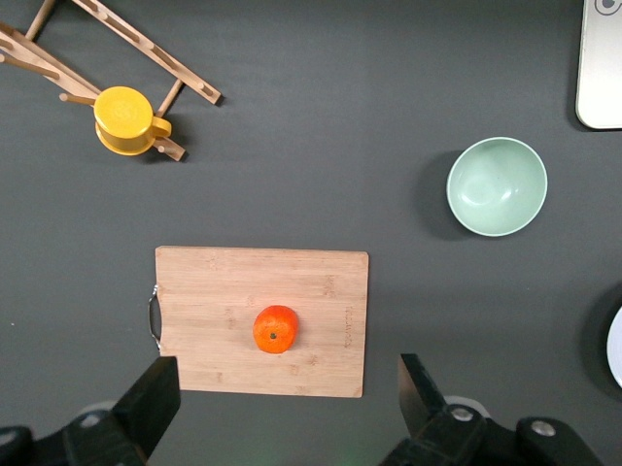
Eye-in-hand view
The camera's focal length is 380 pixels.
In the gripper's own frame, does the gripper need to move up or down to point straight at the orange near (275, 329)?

down

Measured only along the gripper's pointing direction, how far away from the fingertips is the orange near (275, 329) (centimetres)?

36.6

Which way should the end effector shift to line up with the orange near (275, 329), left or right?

left

